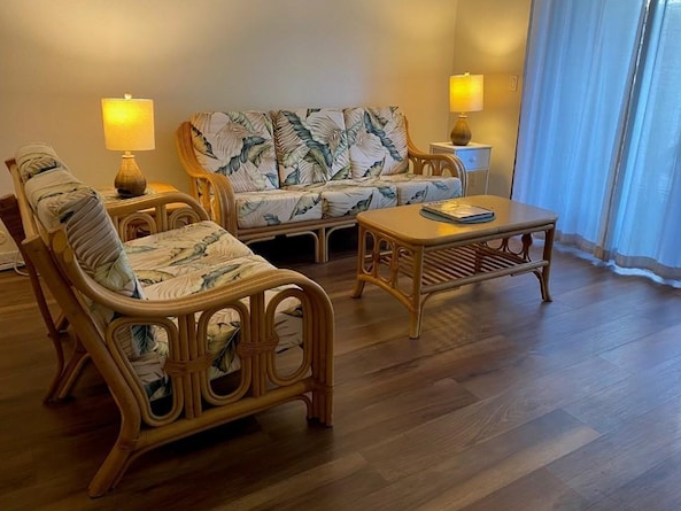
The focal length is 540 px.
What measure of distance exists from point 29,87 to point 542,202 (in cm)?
343

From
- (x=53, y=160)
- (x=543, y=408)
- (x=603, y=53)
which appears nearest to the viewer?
(x=53, y=160)

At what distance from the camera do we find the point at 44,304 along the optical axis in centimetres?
190

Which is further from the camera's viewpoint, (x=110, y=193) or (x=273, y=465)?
(x=110, y=193)

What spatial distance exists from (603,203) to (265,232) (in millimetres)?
2181

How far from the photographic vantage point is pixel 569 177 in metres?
3.69

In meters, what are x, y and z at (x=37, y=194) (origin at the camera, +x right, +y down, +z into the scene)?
(-0.77, -0.15, 1.36)

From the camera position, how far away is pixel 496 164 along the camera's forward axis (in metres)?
4.39

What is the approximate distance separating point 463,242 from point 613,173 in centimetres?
154

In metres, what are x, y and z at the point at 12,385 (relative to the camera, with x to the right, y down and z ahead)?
(-1.25, 0.49, 2.05)

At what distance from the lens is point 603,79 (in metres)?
3.39

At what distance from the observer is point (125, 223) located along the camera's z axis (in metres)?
2.52

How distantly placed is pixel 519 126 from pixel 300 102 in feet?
5.47

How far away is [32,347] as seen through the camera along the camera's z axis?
7.64 feet

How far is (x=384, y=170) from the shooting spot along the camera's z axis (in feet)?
13.4

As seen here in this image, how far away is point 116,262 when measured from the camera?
1395mm

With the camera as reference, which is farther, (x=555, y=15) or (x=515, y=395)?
(x=555, y=15)

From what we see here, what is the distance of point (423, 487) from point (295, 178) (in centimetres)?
249

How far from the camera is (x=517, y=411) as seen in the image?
1.95 m

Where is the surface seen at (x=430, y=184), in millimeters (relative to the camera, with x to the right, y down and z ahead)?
(622, -494, 3706)

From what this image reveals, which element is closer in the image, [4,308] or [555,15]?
[4,308]

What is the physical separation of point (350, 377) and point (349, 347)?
9.6 inches

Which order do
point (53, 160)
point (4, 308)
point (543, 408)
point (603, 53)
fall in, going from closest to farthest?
point (53, 160), point (543, 408), point (4, 308), point (603, 53)
